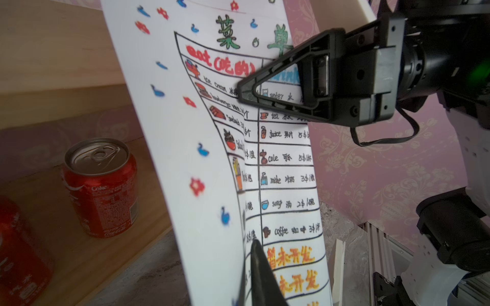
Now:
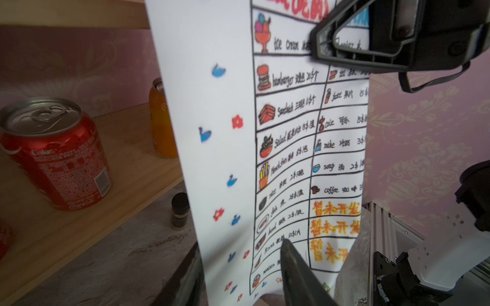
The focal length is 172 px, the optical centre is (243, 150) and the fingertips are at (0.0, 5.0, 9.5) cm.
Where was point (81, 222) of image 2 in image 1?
[113, 249]
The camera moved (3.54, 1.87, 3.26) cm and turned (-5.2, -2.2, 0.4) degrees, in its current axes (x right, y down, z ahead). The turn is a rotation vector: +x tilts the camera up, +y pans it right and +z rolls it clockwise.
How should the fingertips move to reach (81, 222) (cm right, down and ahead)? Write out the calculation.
Match in image 1: (113, 249)
Lens distortion: small
Corrected for the turn = (113, 249) rotated by (5.2, 2.2, -0.4) degrees = (129, 228)
Disparity in x = 129 - 81 = 48 px
Pixels from centre = 129 - 243 = -114 px
Depth = (focal length * move right - pixels from centre * move ahead) / disparity = (172 * 3.54 - (-114) * 3.26) / 48 = (608.88 - (-371.64)) / 48 = 980.52 / 48 = 20.4 cm
Right of the camera ≈ -19.2 cm
Down from the camera ≈ 8.1 cm
From the fingertips = (right, down, depth) - fingertips = (-19.2, 8.1, 20.4) - (0.0, 5.0, 9.5) = (-19.2, 3.1, 10.9) cm
Between the fingers? no
